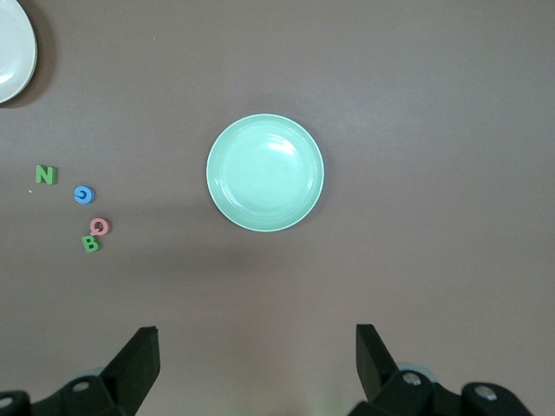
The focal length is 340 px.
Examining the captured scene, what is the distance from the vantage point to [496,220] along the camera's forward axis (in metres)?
0.594

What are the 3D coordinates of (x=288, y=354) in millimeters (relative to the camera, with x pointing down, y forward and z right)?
(280, 643, 17)

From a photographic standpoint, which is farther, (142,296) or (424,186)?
(142,296)

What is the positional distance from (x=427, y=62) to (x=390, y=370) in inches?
22.57

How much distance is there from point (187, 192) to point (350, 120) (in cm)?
31.2

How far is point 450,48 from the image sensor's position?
1.806ft

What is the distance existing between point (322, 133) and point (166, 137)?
0.884 feet

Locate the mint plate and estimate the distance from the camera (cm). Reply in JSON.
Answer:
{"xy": [264, 172], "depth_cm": 58.6}

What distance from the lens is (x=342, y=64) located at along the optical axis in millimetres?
559

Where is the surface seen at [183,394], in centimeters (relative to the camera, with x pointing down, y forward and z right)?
(36.9, 66.1, -19.1)

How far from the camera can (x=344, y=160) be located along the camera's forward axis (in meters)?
0.584

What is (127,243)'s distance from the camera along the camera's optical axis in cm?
61.5

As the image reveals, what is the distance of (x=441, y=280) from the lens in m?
0.613

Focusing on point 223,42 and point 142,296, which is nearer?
point 223,42

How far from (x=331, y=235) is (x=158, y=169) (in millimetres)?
330

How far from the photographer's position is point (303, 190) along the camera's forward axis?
0.585m

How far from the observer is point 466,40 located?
54.8 centimetres

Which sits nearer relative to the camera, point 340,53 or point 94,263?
point 340,53
